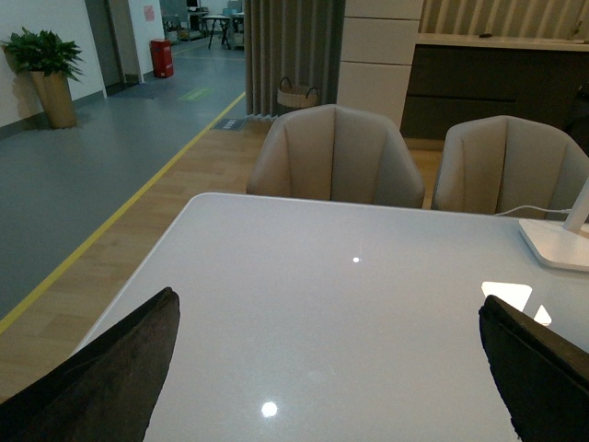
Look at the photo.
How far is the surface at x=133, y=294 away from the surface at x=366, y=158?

618mm

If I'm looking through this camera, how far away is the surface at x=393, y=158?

897mm

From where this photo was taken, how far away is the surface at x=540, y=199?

887mm

